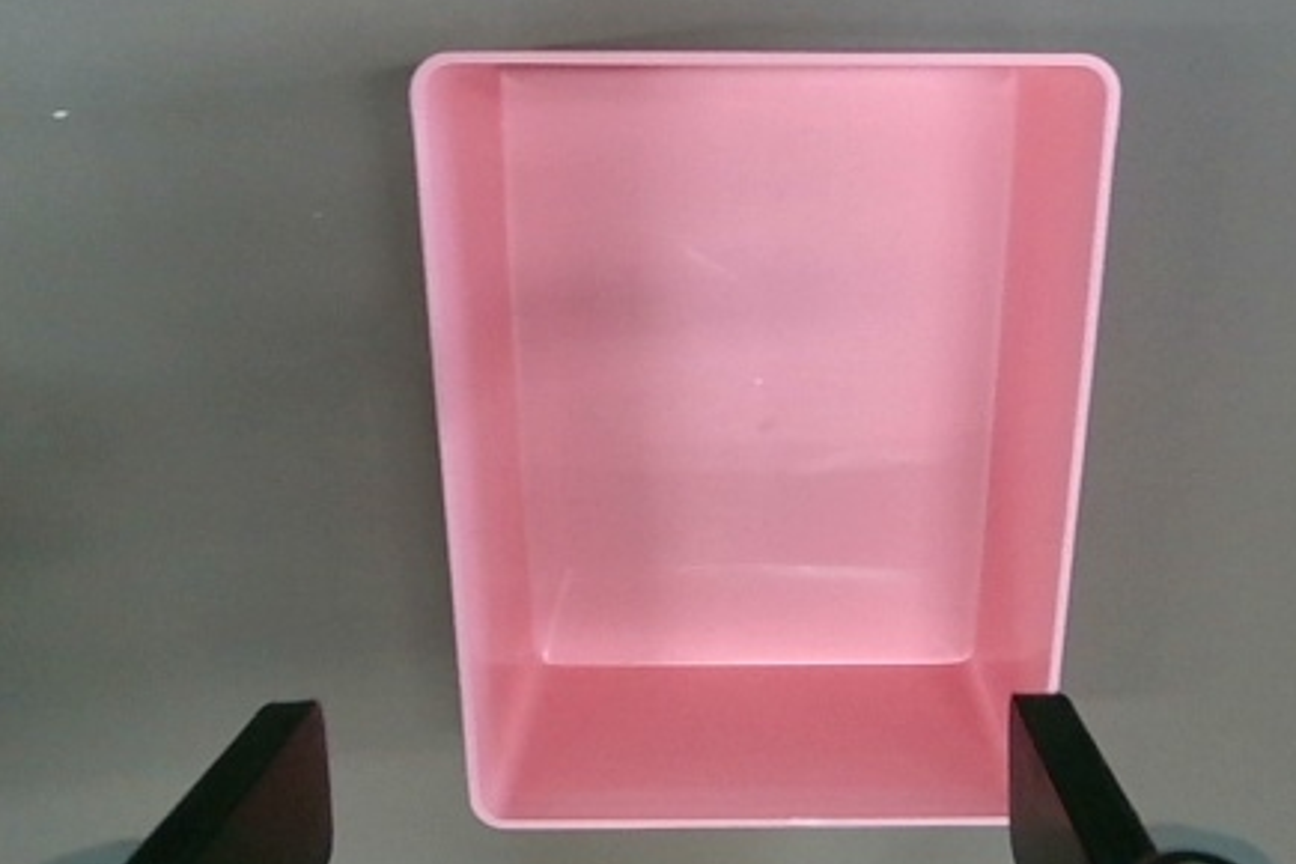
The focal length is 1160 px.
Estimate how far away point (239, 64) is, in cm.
48.0
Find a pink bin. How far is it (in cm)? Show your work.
Pixel: (761, 305)
Opposite edges: (764, 55), (764, 823)
Size in pixels = 823 - 55 = 768 px
Real size ≈ 32.5 cm
Depth = focal length · real size / size in pixels = 1160 · 32.5 / 768 = 49.1 cm
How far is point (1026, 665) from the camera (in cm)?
49.2
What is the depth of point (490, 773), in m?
0.49
